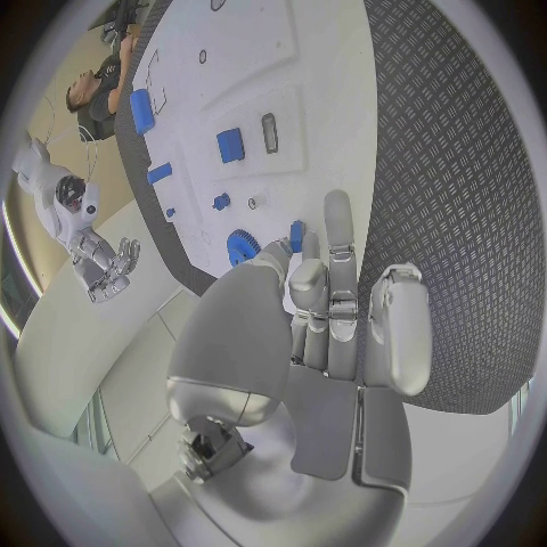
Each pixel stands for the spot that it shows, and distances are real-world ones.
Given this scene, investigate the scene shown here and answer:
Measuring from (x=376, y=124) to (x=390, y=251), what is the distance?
8.0 centimetres

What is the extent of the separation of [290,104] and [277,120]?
1.4cm

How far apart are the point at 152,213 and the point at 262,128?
16.68 inches

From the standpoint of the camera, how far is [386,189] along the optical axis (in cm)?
8.8

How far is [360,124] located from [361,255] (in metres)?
0.080

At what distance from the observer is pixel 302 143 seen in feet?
0.311

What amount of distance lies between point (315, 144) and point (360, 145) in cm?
3.1

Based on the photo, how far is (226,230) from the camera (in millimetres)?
200

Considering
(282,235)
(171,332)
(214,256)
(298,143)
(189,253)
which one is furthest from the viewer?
(171,332)

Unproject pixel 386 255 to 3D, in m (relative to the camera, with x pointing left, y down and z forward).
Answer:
(-0.096, -0.013, 0.113)

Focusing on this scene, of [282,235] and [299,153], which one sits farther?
[282,235]

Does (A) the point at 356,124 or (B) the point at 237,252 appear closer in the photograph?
(A) the point at 356,124

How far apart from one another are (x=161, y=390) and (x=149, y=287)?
25.27 inches

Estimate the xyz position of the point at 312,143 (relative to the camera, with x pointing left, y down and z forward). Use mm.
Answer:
(-26, -74, 92)

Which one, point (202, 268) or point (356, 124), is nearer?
point (356, 124)

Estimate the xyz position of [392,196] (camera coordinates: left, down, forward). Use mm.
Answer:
(-85, -45, 88)

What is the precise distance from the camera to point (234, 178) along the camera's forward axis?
0.481 ft

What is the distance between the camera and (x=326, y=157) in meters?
0.094

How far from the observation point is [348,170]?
9.1 centimetres

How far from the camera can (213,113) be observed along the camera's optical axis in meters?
0.111

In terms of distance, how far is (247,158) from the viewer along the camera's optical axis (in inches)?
4.80

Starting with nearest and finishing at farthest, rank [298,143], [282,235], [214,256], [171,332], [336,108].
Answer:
[336,108] < [298,143] < [282,235] < [214,256] < [171,332]

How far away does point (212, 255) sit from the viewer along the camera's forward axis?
255 millimetres
